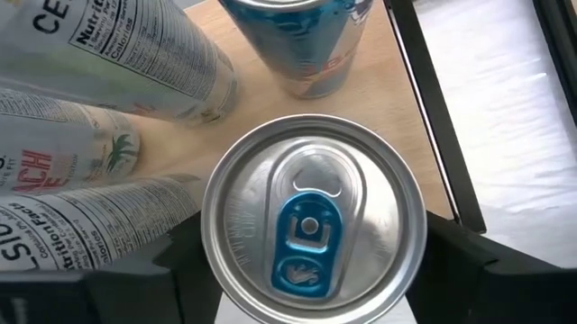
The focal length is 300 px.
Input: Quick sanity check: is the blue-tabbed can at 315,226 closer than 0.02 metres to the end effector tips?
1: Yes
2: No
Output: 2
